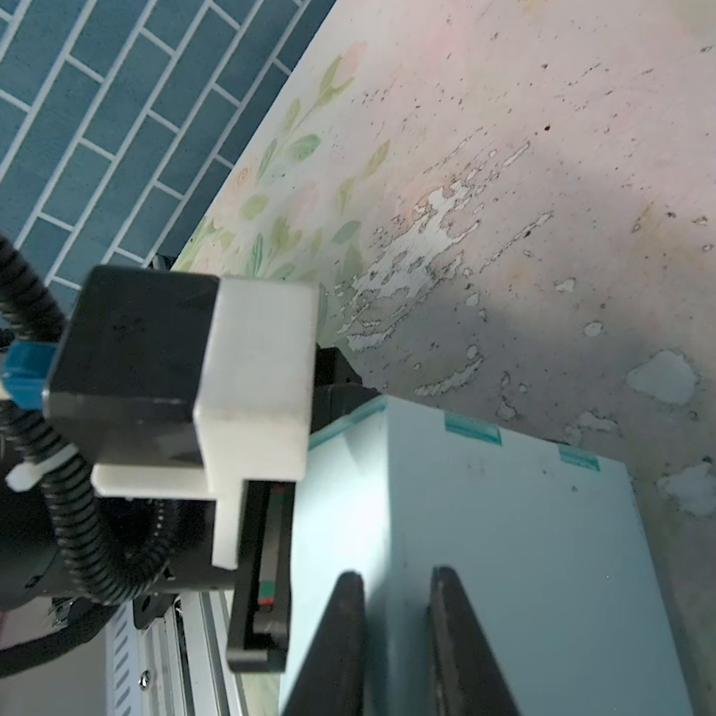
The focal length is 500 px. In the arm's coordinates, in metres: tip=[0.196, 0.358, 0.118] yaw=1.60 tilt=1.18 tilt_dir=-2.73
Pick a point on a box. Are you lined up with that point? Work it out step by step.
Box: at (499, 538)
Where the gripper would land if it went straight down: (386, 597)
Offset right in the image ≈ 0.008 m
Offset up in the image ≈ 0.012 m
Image right, in the arm's axes = (cos(yaw), sin(yaw)) = (cos(1.60), sin(1.60)) = (-0.029, 1.000)
Image up, in the arm's axes = (-sin(yaw), cos(yaw)) = (-1.000, -0.029)
Move = offset right × image right + offset up × image up = 0.008 × (-0.029, 1.000) + 0.012 × (-1.000, -0.029) = (-0.012, 0.008) m
Goal = tip + move = (0.196, 0.358) + (-0.012, 0.008) = (0.184, 0.366) m
Distance to move = √((-0.012)² + 0.008²) = 0.014 m
Lined up (within 0.02 m)? 0.014 < 0.02, so yes
